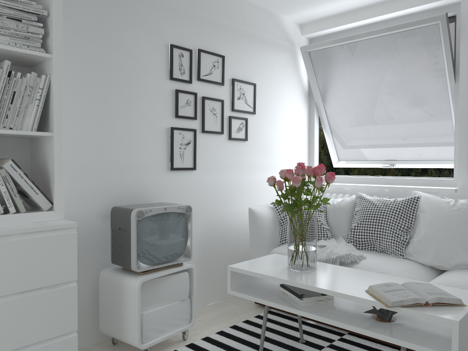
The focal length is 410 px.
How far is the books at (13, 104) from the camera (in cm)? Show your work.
Edge pixels: (20, 78), (5, 129)
Actual span ≈ 25.3 cm
Span in pixels = √((20 − 5)² + (129 − 78)²) = 53 px
Depth = focal length × actual span ÷ span in pixels = 410 × 25.3 ÷ 53 = 195.7 cm
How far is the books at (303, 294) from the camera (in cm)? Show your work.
Edge pixels: (279, 286), (333, 299)
Actual span ≈ 30.2 cm
Span in pixels = √((333 − 279)² + (299 − 286)²) = 56 px
Depth = focal length × actual span ÷ span in pixels = 410 × 30.2 ÷ 56 = 221.1 cm
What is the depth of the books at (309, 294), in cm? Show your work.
Edge pixels: (279, 285), (332, 298)
Actual span ≈ 29.8 cm
Span in pixels = √((332 − 279)² + (298 − 285)²) = 55 px
Depth = focal length × actual span ÷ span in pixels = 410 × 29.8 ÷ 55 = 222.1 cm
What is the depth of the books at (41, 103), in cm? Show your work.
Edge pixels: (50, 75), (34, 131)
Actual span ≈ 29.2 cm
Span in pixels = √((50 − 34)² + (131 − 75)²) = 58 px
Depth = focal length × actual span ÷ span in pixels = 410 × 29.2 ÷ 58 = 206.4 cm
